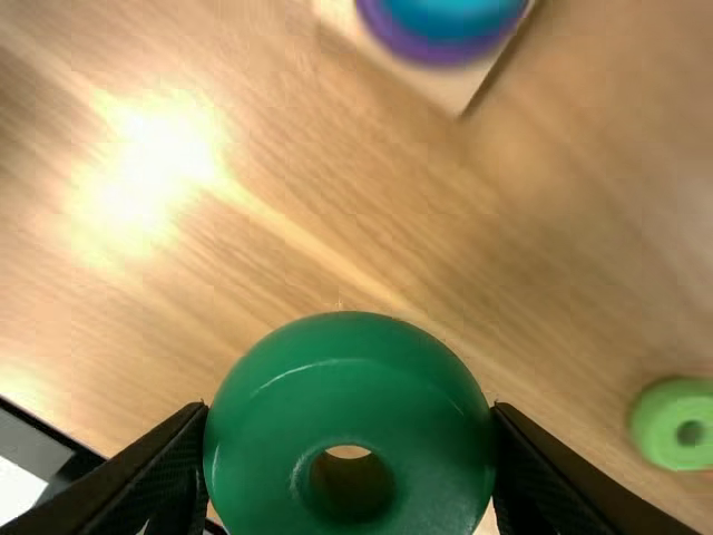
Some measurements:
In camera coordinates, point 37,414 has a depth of 25.1 centimeters.
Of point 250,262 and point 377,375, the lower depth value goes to point 377,375.
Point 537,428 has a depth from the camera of 7.8 centimeters.
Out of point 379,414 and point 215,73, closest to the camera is point 379,414.
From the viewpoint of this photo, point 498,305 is 24.0 centimeters away.
